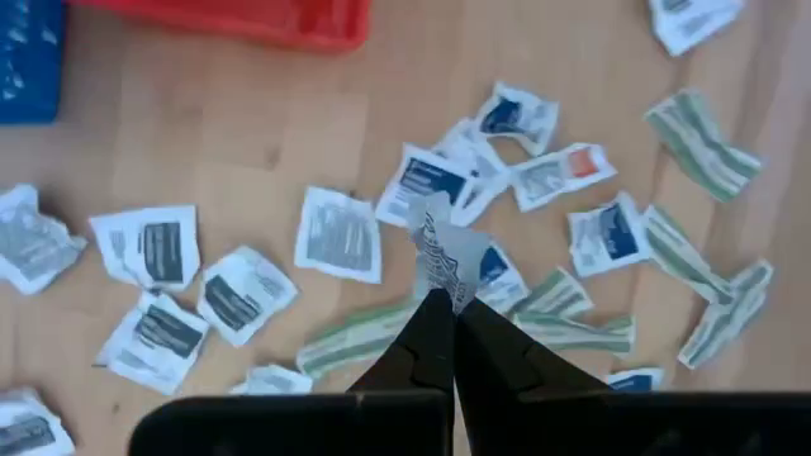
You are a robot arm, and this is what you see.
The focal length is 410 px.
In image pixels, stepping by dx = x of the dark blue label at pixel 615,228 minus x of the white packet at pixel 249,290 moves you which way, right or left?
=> right
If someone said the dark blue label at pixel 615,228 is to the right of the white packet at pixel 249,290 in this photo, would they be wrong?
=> no
